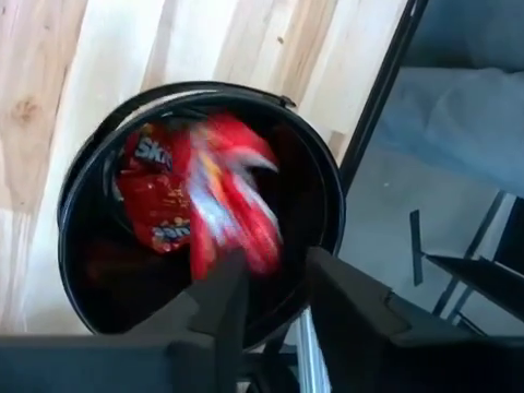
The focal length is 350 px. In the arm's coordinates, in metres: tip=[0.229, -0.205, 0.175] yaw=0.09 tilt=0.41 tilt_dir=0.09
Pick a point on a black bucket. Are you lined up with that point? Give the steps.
Black bucket: pixel (115, 301)
Spot straight below the gripper: (163, 150)
Offset right in the image ≈ -0.048 m
Offset up in the image ≈ -0.058 m
Image right, in the arm's axes = (cos(yaw), sin(yaw)) = (cos(0.09), sin(0.09)) = (0.996, 0.090)
Image up, in the arm's axes = (-sin(yaw), cos(yaw)) = (-0.090, 0.996)
Move = offset right * image right + offset up * image up = -0.048 * (0.996, 0.090) + (-0.058) * (-0.090, 0.996) = (-0.043, -0.062) m
New position = tip + move = (0.229, -0.205) + (-0.043, -0.062) = (0.186, -0.267) m
Length of the move = sqrt((-0.043)^2 + (-0.062)^2) = 0.075 m
Lined up (within 0.02 m)? 0.075 >= 0.02, so no
